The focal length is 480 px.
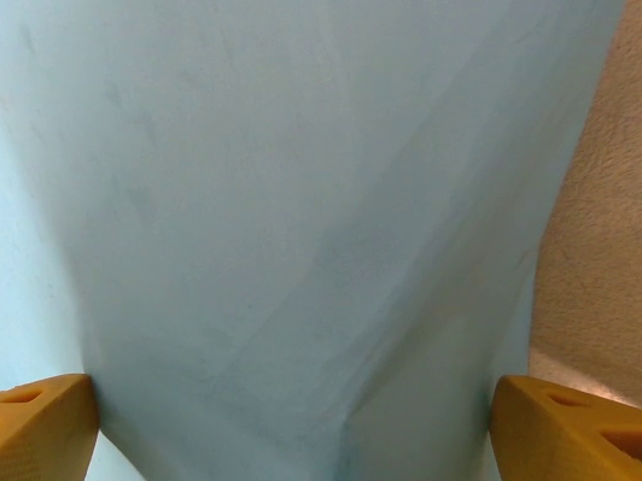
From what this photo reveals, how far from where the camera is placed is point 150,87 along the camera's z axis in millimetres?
87

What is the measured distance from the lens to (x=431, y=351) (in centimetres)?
8.6

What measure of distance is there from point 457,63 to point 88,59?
70mm

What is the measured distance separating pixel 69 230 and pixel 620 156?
10.7 centimetres

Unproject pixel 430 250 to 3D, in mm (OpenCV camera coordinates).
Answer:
(18, 2, 81)

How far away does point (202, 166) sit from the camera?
3.31 inches

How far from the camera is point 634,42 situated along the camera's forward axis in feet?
0.271

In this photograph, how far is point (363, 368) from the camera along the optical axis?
81mm

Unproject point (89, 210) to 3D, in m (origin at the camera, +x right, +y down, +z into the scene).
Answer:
(-0.046, -0.006, 0.091)

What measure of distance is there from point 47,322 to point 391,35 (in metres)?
0.094

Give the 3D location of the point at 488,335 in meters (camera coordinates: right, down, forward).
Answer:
(0.033, 0.019, 0.096)

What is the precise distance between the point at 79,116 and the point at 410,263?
0.070 meters

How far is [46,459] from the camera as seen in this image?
7.6 centimetres

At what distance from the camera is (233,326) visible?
83 millimetres

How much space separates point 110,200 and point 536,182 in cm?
8.1

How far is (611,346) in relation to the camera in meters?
0.098

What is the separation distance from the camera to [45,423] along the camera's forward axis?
7.5cm
